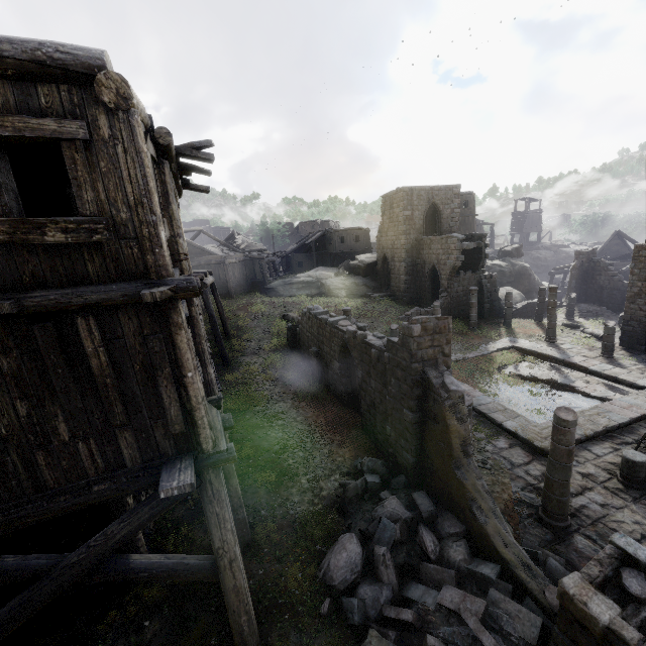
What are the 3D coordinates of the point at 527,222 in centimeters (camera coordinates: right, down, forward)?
(3682, -1809, 5819)

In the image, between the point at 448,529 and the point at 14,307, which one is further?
the point at 448,529

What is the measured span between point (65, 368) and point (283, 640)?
641 centimetres

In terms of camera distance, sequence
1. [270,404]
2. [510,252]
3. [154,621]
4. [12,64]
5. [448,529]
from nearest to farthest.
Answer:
[12,64]
[154,621]
[448,529]
[270,404]
[510,252]

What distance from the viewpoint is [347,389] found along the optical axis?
15.0 m

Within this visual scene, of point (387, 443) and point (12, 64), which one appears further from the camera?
point (387, 443)

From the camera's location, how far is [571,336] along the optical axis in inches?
930

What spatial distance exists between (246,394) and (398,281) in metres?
21.2

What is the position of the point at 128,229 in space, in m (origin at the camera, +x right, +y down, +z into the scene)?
(-2.66, -1.28, 4.42)

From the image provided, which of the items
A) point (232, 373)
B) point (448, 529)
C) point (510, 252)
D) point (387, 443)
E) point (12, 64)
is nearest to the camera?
point (12, 64)

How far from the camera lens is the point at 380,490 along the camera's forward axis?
971 cm

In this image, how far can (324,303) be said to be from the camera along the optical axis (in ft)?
100

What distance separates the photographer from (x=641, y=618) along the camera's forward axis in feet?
15.4

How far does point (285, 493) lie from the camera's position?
10.1 meters

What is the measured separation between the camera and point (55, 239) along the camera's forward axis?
161 inches

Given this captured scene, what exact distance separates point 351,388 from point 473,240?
19642 millimetres

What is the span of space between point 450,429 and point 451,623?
12.0 ft

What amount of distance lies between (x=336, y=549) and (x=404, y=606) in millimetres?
1761

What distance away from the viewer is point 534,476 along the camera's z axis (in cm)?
1073

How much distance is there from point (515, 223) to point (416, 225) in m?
42.2

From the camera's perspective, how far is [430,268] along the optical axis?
28344 mm

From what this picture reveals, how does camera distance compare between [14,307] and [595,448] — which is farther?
[595,448]

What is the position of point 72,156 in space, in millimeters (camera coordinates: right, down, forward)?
(-3137, -2076, 4039)
